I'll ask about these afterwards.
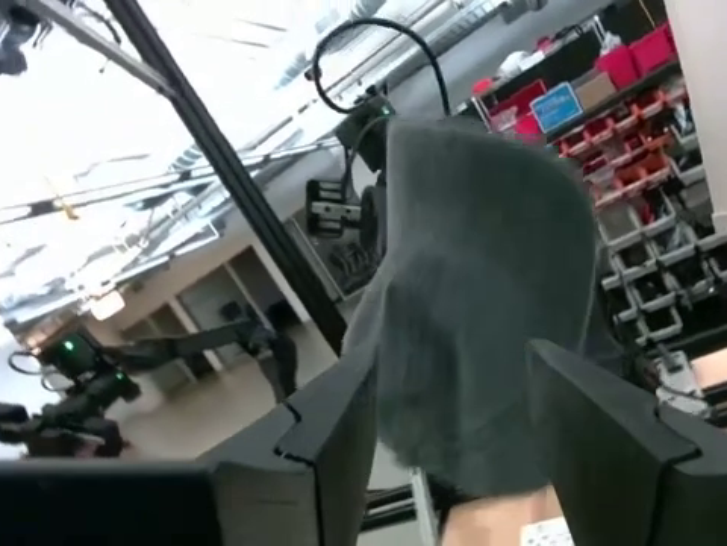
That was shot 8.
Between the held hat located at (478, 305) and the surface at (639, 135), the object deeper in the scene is the surface at (639, 135).
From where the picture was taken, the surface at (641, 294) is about 2.2m away.
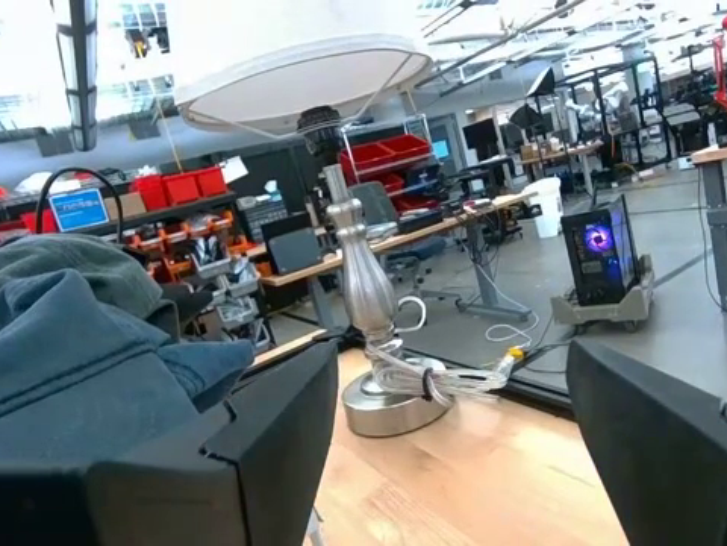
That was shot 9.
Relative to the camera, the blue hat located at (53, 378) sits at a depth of 0.2m.
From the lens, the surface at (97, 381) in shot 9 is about 0.2m away.
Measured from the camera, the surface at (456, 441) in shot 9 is 0.5m away.
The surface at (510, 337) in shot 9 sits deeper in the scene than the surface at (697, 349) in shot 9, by 0.8m.
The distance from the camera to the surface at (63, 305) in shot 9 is 0.2m.
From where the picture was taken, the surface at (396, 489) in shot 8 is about 1.0m away.
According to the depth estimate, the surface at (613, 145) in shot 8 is 2.1m from the camera.
